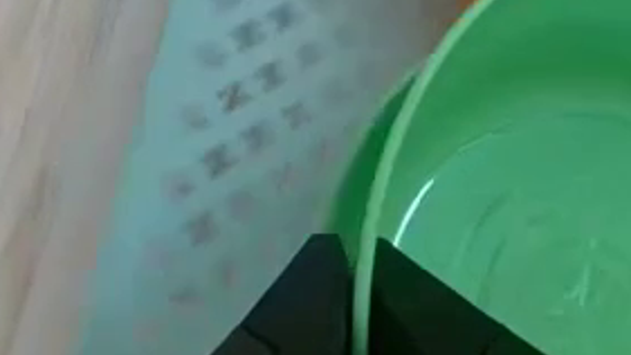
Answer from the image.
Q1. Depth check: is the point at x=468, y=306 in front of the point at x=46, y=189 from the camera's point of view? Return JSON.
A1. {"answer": true}

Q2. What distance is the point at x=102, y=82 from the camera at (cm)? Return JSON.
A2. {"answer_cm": 29.6}

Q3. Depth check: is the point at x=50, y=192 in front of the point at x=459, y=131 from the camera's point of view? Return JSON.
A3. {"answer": false}

